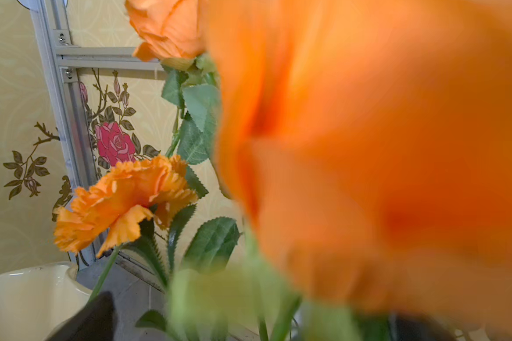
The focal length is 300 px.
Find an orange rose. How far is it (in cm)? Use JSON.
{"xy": [163, 2], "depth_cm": 18.1}
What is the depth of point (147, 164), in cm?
15.4
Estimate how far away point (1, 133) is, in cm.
51.9
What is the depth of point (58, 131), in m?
0.60
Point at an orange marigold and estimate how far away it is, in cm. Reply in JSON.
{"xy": [140, 185], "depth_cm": 14.8}
